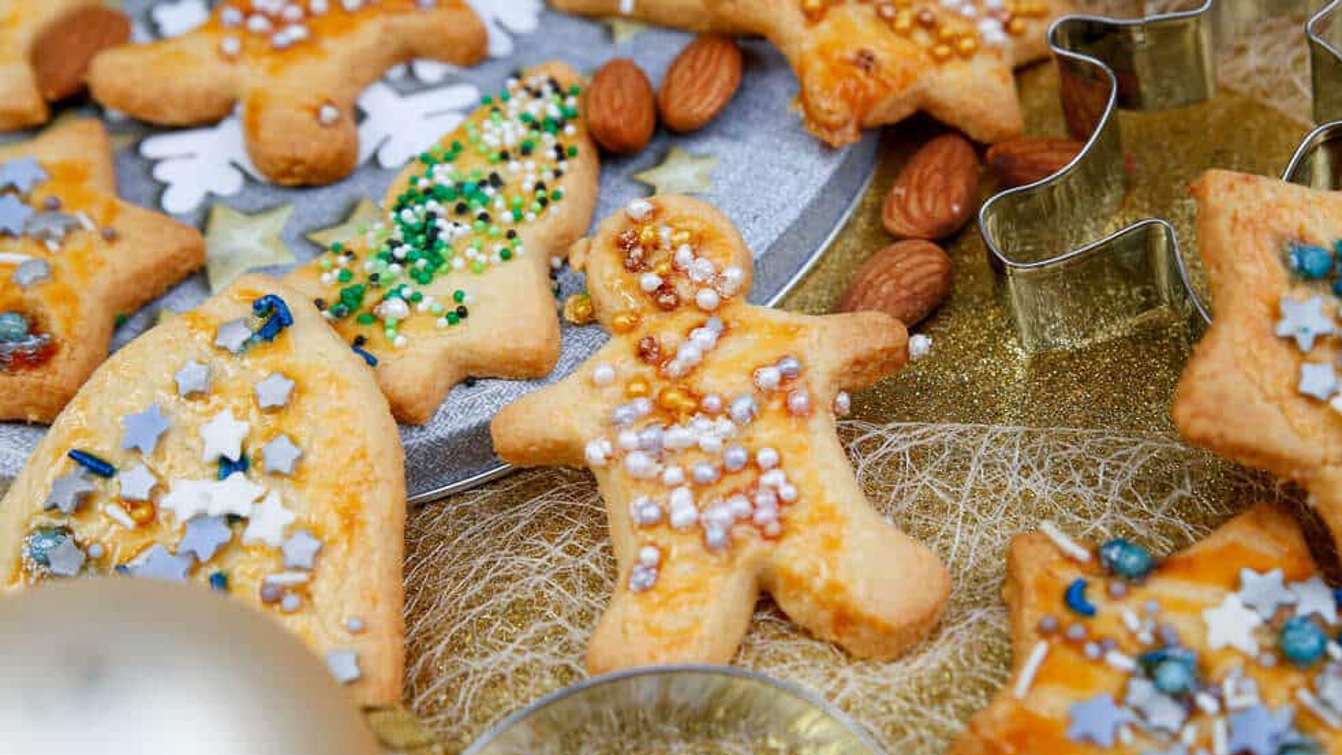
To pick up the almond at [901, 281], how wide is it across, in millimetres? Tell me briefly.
For the almond at [901, 281], the width is 12 mm.
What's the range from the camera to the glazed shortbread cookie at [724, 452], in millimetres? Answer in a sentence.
The image puts the glazed shortbread cookie at [724, 452] at a depth of 297 mm.
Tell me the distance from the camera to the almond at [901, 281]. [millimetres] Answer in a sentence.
The camera is separated from the almond at [901, 281] by 327 mm.
